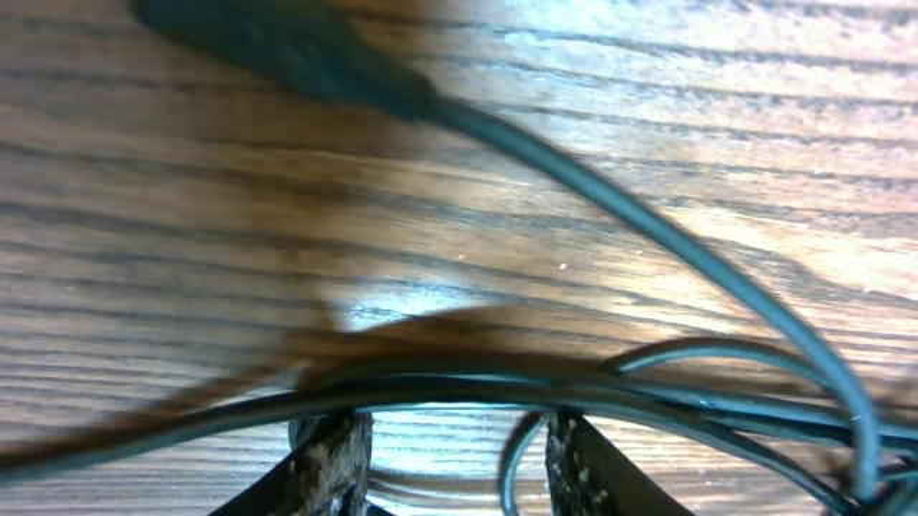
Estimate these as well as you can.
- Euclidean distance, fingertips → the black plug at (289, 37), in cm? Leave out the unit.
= 7.5
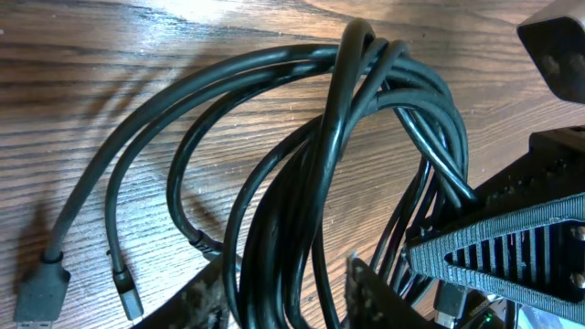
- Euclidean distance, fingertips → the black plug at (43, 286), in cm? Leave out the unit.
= 10.2
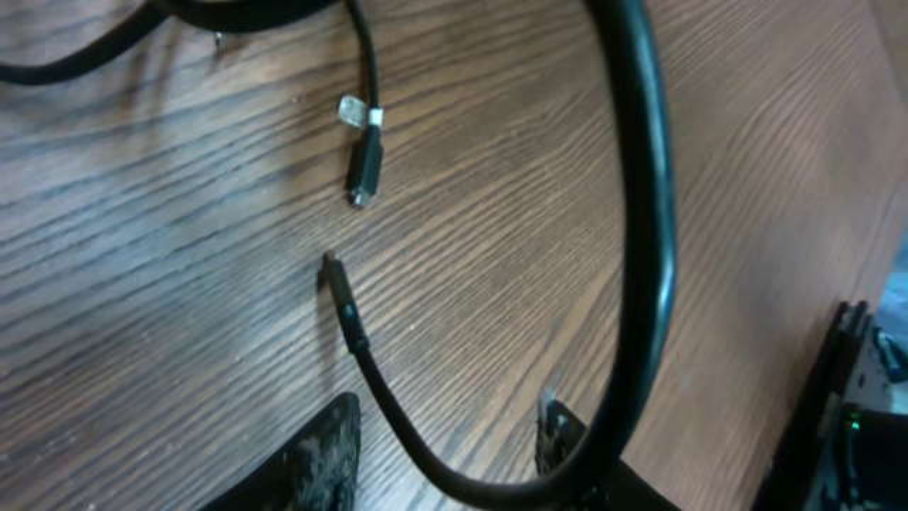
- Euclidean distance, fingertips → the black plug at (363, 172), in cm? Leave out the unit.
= 11.4
